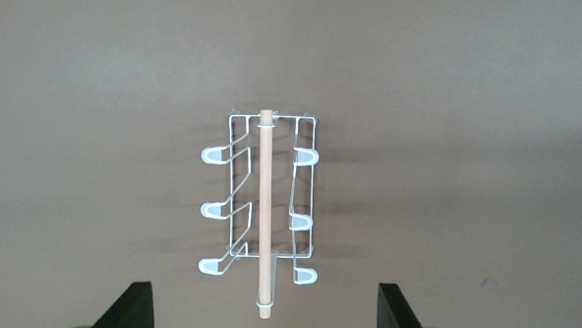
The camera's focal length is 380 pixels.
How big is the sideways gap from the hand to the wooden rod at [264, 113], and which way?
Answer:
1.7 centimetres left
How far is the wooden rod at [264, 113] in front of your fingers, counting only the gripper's forward direction?
Answer:
roughly 26.8 centimetres
In the wrist cam, what up/down offset separates the end effector's pointing axis from the wooden rod at [264, 113]?
Answer:
9.2 centimetres up
